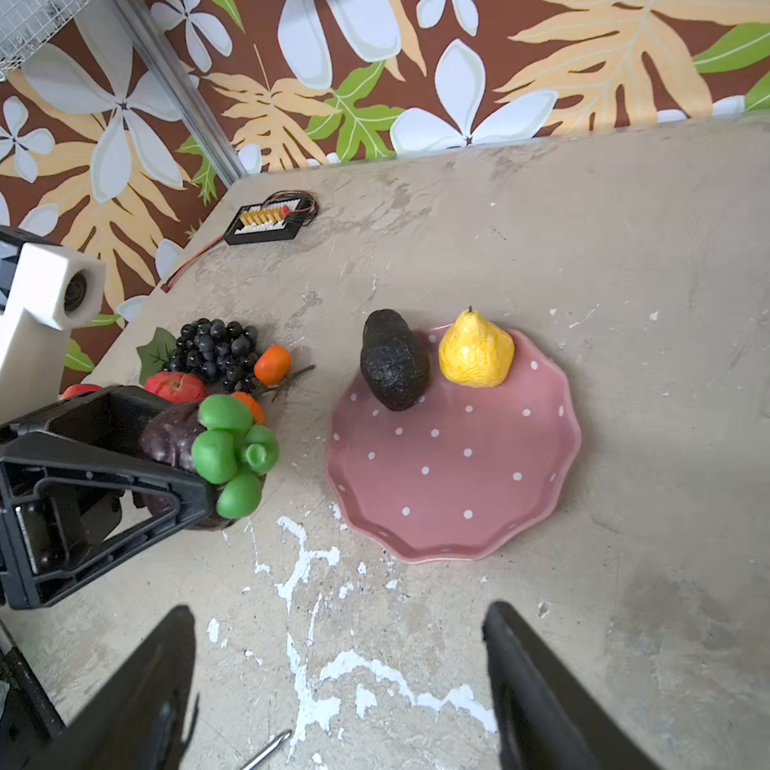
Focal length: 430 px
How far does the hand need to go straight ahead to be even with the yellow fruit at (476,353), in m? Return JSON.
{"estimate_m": 0.237}
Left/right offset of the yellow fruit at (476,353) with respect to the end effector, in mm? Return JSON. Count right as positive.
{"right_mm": 109}
